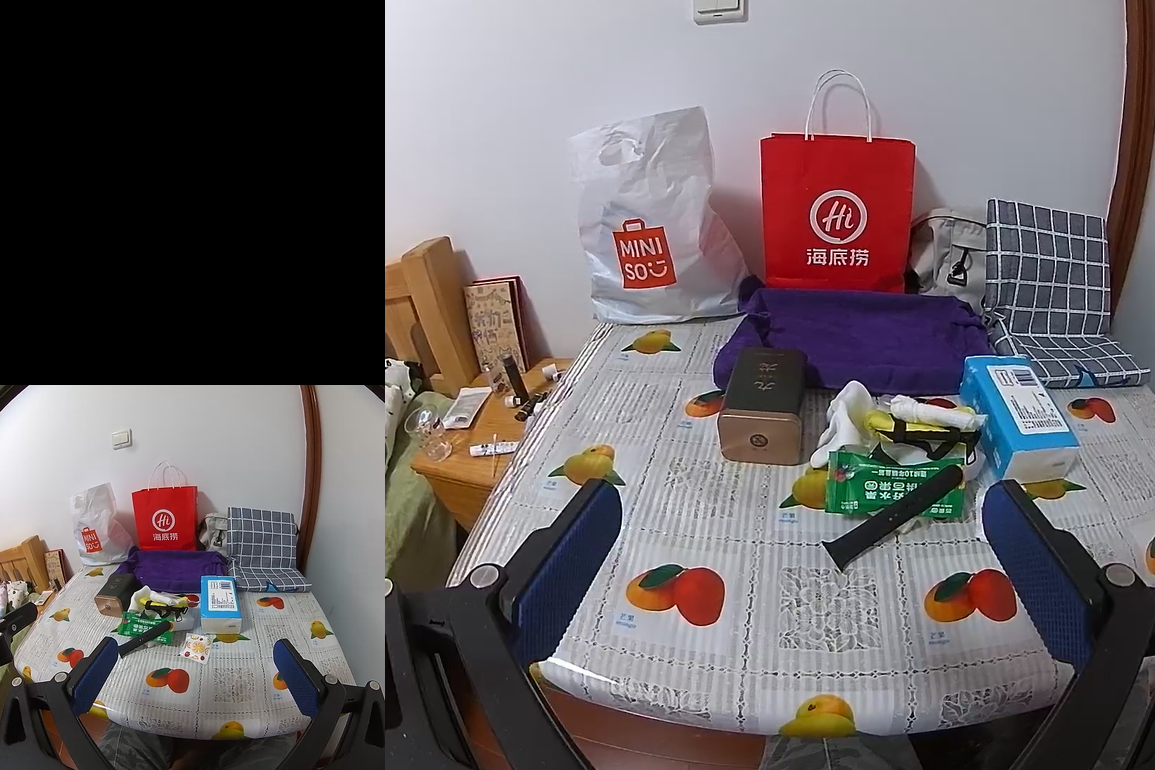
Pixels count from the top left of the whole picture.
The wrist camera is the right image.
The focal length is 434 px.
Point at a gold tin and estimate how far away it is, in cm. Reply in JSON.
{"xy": [761, 412], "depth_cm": 40.7}
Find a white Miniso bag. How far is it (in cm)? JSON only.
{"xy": [649, 235], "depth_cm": 54.6}
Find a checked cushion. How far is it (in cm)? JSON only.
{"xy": [1050, 284], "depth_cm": 61.7}
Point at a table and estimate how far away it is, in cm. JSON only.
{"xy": [741, 574], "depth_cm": 32.7}
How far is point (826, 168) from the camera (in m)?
0.587
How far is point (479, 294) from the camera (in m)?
0.766
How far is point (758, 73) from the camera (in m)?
0.605
